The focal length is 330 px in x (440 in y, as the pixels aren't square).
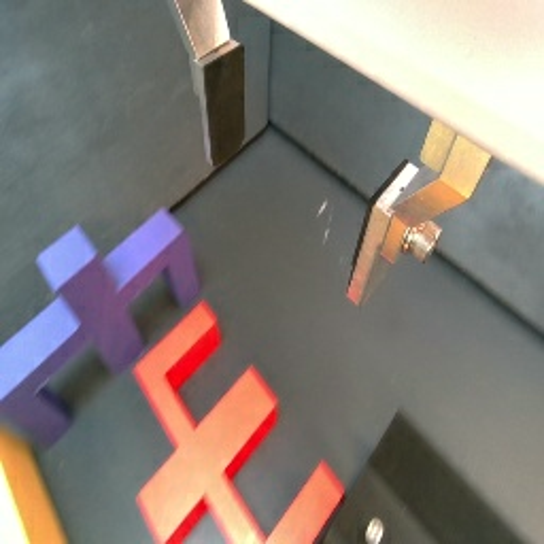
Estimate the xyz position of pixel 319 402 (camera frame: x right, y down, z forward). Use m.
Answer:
(0.045, 0.079, 0.274)

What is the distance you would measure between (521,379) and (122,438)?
33.2 centimetres

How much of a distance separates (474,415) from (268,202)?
24.8 centimetres

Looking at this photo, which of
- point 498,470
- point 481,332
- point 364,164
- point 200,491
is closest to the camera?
point 200,491

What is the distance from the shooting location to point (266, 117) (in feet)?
1.420

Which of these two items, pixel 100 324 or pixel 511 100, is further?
pixel 100 324

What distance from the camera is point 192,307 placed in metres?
0.320

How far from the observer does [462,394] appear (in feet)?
0.894

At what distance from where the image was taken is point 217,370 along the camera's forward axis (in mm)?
289

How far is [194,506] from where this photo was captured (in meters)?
0.216

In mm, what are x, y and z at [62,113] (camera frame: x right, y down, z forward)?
(-194, -115, 314)

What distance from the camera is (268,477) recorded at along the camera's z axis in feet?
0.818

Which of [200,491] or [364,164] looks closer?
[200,491]

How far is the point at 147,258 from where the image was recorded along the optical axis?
0.262 meters

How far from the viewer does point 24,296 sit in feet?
0.992

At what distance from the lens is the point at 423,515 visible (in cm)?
22.3

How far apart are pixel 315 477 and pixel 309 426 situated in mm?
46

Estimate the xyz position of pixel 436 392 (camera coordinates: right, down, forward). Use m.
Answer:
(0.142, 0.073, 0.274)

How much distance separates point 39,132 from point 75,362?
0.534 ft

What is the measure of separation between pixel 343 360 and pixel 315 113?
9.12 inches

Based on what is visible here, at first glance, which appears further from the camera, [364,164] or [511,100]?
[364,164]

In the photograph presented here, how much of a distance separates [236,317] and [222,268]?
47 millimetres

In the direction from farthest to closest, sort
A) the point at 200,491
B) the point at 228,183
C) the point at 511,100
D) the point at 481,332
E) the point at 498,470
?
the point at 228,183
the point at 481,332
the point at 498,470
the point at 200,491
the point at 511,100
